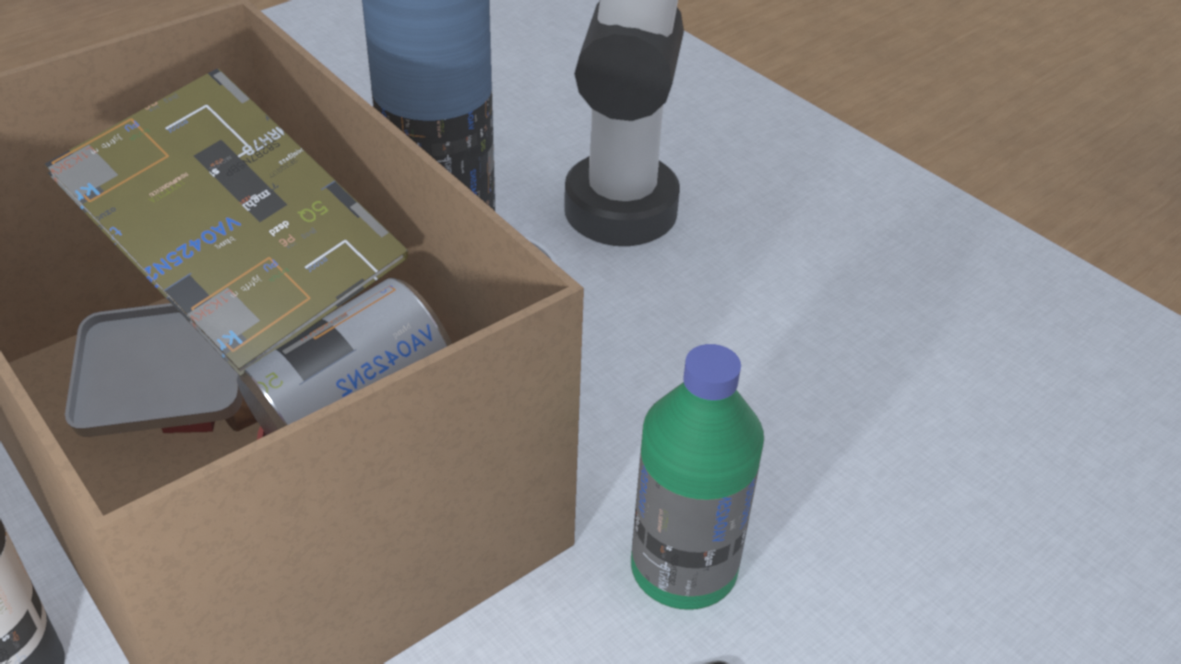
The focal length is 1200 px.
What distance is the spot at pixel (x=425, y=349) from the camera at? 69.1 centimeters
Guess how far the bottle at pixel (x=696, y=484) is from the lens. 66.2 centimeters
Which is more close to camera, the book at pixel (x=227, y=218) or the spot at pixel (x=1103, y=14)? the book at pixel (x=227, y=218)
Which is farther from the spot the photo was taken from, the tray at pixel (x=146, y=373) or the spot at pixel (x=287, y=475)? the tray at pixel (x=146, y=373)
From the camera, how far is the spot at pixel (x=774, y=307)? 95.1 centimeters
